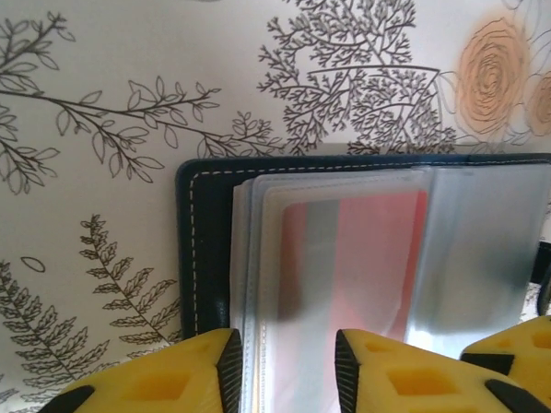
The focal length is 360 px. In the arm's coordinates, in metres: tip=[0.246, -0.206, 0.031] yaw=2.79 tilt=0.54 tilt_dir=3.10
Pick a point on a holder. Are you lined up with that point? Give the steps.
Holder: pixel (205, 231)
Going straight down, the gripper lands at: (276, 331)
Gap right in the picture: about -0.015 m
Gap up in the picture: about 0.030 m
Picture right, in the arm's axes = (cos(yaw), sin(yaw)) = (cos(2.79), sin(2.79)) = (-0.939, 0.344)
Picture up, in the arm's axes = (-sin(yaw), cos(yaw)) = (-0.344, -0.939)
Move = gap right * picture right + gap up * picture up = -0.015 * (-0.939, 0.344) + 0.030 * (-0.344, -0.939) = (0.004, -0.033) m
New position = tip + move = (0.246, -0.206) + (0.004, -0.033) = (0.250, -0.239) m
Distance to move = sqrt(0.004^2 + (-0.033)^2) = 0.033 m
Lined up (within 0.02 m)? 0.033 >= 0.02, so no
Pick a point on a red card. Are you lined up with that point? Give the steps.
Red card: pixel (371, 259)
Going straight down, the gripper lands at: (276, 331)
Gap right in the picture: about 0.033 m
Gap up in the picture: about 0.014 m
Picture right, in the arm's axes = (cos(yaw), sin(yaw)) = (cos(2.79), sin(2.79)) = (-0.939, 0.344)
Picture up, in the arm's axes = (-sin(yaw), cos(yaw)) = (-0.344, -0.939)
Move = gap right * picture right + gap up * picture up = 0.033 * (-0.939, 0.344) + 0.014 * (-0.344, -0.939) = (-0.036, -0.002) m
New position = tip + move = (0.246, -0.206) + (-0.036, -0.002) = (0.210, -0.208) m
Distance to move = sqrt((-0.036)^2 + (-0.002)^2) = 0.036 m
Lined up (within 0.02 m)? 0.036 >= 0.02, so no
